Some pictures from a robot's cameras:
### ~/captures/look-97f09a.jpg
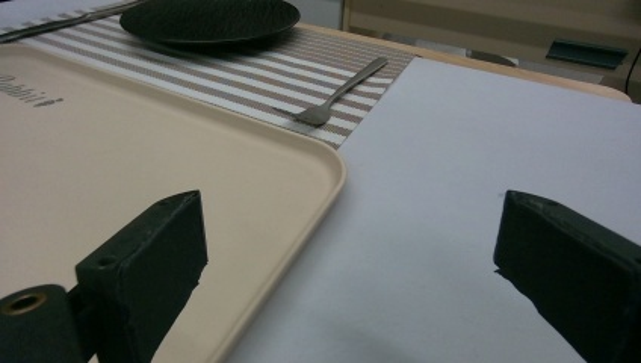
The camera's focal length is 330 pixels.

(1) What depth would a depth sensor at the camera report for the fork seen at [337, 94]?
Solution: The camera is 292 mm from the fork seen at [337, 94].
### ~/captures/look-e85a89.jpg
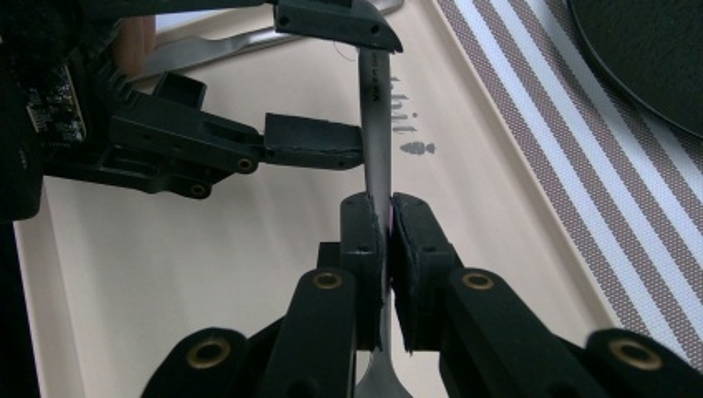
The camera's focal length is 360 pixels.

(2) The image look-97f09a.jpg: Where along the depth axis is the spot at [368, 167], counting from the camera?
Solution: Close to 223 mm.
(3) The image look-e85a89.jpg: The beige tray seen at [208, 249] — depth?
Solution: Somewhere near 197 mm.
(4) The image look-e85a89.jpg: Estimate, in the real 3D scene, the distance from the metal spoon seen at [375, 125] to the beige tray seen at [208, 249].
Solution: Close to 127 mm.
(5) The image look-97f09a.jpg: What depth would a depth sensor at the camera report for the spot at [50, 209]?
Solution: That's 180 mm.
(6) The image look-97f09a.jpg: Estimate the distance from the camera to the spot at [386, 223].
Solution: Its depth is about 187 mm.
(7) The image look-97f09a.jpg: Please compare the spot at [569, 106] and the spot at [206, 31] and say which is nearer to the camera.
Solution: The spot at [569, 106] is in front.
